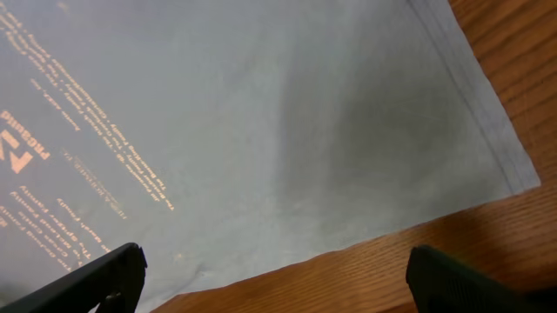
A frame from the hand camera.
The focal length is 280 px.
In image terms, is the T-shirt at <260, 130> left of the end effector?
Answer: yes
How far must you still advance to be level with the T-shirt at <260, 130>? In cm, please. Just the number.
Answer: 12.9
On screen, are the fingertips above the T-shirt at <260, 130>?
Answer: no
